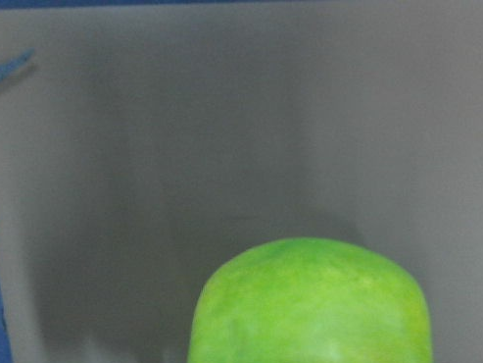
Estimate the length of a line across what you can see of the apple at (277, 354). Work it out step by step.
True span ≈ 8.2 cm
Endpoints: (188, 354), (431, 354)
Span in pixels = 431 − 188 = 243 px
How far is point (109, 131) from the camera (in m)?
0.17
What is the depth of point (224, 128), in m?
0.18
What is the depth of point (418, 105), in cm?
19.2
